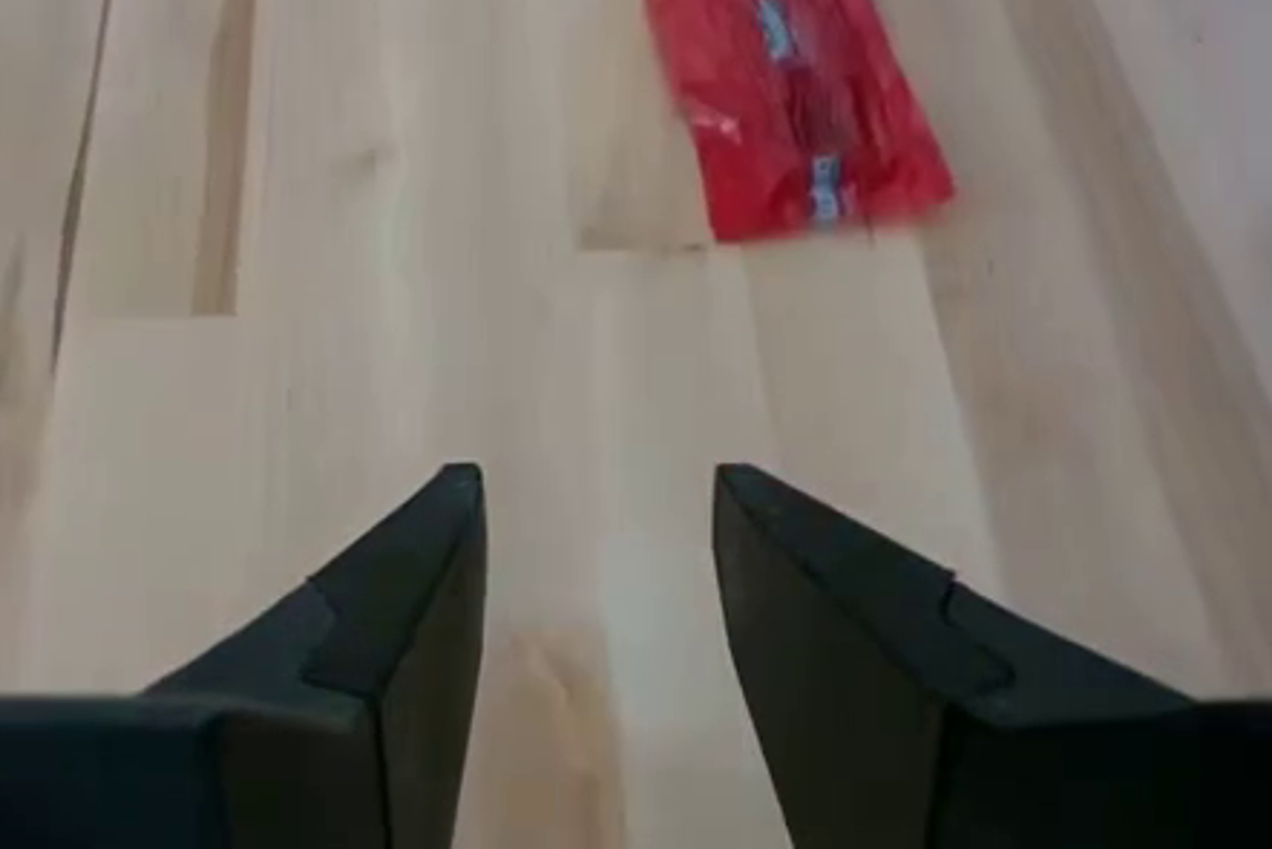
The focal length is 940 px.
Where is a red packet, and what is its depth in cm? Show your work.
Pixel: (798, 73)
Endpoints: (680, 111), (889, 46)
Size in the image = √((889 − 680)² + (111 − 46)²) = 219 px
Real size ≈ 6.2 cm
Distance = focal length × real size / size in the image = 940 × 6.2 / 219 = 26.6 cm
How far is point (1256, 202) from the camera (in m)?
0.25
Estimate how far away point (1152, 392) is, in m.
0.23
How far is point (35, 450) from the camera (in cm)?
22.0
